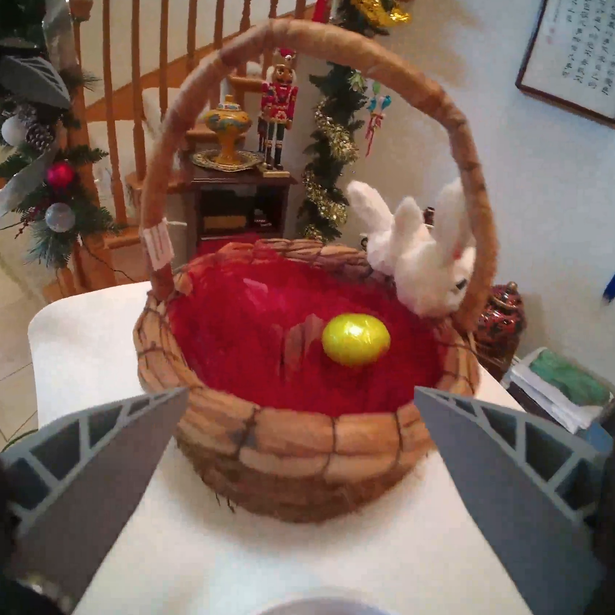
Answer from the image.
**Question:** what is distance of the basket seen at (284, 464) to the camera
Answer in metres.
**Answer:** roughly 0.164 metres

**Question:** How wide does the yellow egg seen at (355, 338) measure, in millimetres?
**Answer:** roughly 44 millimetres

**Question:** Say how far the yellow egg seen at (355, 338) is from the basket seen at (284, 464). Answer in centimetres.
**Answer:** roughly 9.0 centimetres

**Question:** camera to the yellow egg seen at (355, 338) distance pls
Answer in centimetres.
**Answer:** roughly 22.4 centimetres

